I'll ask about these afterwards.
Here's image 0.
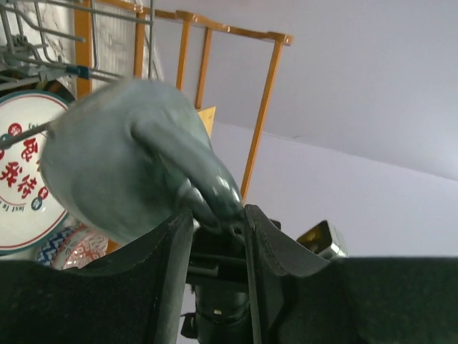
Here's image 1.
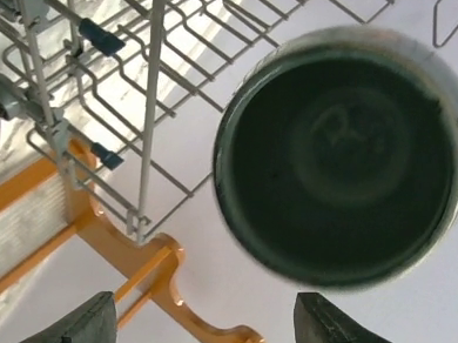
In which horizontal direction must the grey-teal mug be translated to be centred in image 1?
left

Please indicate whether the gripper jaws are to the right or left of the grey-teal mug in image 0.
right

